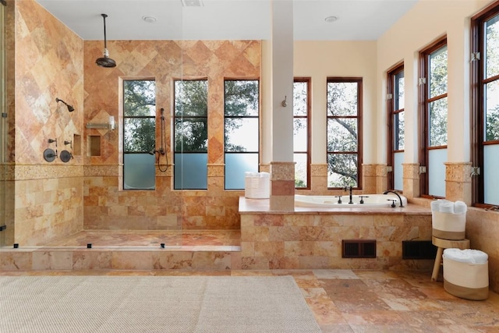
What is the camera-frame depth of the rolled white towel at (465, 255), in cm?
251.2
